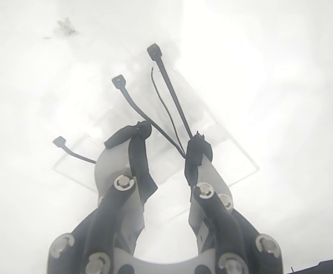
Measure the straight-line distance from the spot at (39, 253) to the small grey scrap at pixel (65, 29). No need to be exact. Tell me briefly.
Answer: Somewhere around 28 cm.
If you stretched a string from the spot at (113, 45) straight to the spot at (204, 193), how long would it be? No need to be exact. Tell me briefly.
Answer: Straight line: 10 cm.
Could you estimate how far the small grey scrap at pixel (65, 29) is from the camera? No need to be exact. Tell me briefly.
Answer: Approximately 11 cm.
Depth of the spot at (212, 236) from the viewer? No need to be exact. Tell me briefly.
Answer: The camera is 7 cm from the spot at (212, 236).
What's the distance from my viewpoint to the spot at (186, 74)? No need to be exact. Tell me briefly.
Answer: Close to 13 cm.
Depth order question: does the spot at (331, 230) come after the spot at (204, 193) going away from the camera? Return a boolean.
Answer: True
